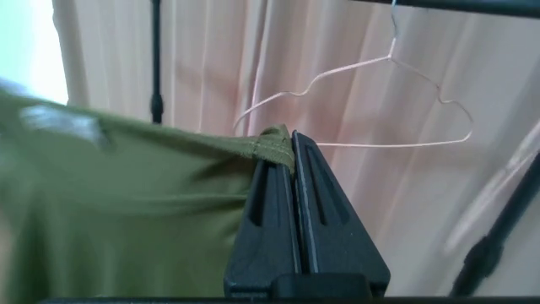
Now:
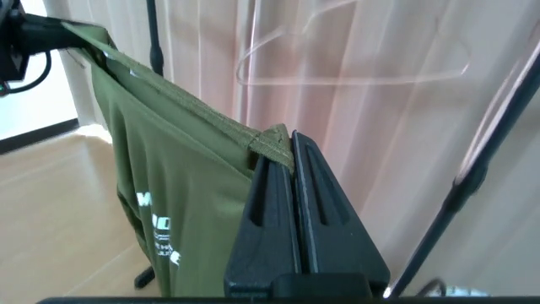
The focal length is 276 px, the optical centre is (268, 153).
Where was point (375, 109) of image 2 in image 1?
[376, 166]
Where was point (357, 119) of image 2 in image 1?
[357, 175]
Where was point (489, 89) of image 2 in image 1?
[493, 155]
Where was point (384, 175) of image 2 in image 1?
[385, 235]
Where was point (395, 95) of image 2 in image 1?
[396, 154]
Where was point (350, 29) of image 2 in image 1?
[352, 88]
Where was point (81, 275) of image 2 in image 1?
out of view
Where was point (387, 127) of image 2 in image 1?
[389, 186]
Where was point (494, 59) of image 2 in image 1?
[497, 126]
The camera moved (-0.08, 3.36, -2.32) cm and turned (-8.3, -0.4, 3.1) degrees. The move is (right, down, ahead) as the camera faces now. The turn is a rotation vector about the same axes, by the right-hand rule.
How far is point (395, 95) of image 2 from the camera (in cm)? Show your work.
Same point in image 1: (396, 154)
Lens distortion: small
With the camera's turn undone = (396, 154) rotated by (8.3, 0.4, -3.1) degrees = (399, 107)
Shift in y = 107 - 95 = 12 px
Pixels from centre = 107 - 153 = -46 px
Depth = (focal length × move down - pixels from centre × move ahead) / shift = (276 × 3.36 - (-46) × (-2.32)) / 12 = (927.36 - 106.72) / 12 = 820.64 / 12 = 68.4 cm
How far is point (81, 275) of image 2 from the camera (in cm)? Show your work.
Same point in image 1: out of view, so can't triangulate
Estimated depth ≈ 100.2 cm
